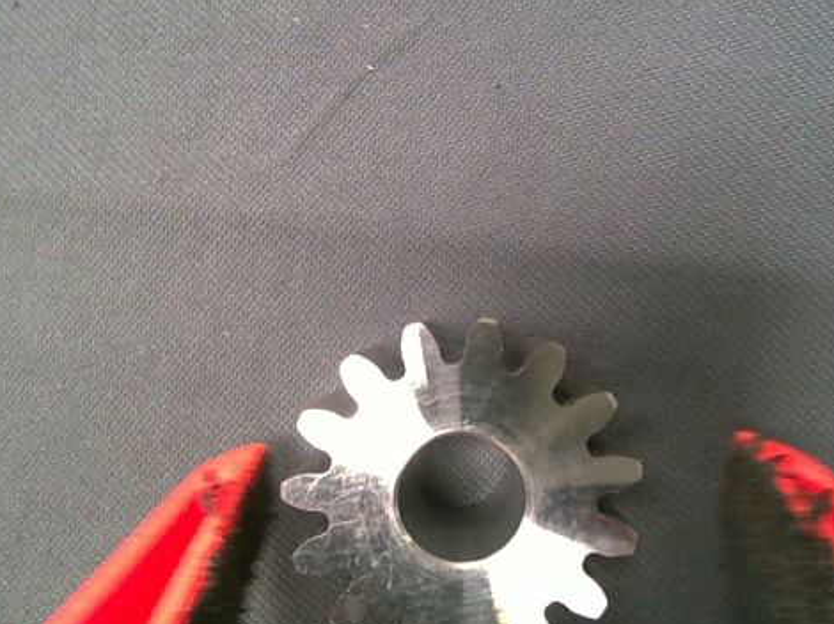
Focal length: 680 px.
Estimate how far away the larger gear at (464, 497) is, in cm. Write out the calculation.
Actual size ≈ 4.2 cm
Edges: (306, 475), (617, 519)
Apparent size = √((617 - 306)² + (519 - 475)²) = 314 px
Depth = focal length · actual size / apparent size = 680 · 4.2 / 314 = 9.1 cm
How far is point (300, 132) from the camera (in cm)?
10.4
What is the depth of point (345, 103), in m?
0.104
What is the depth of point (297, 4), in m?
0.105
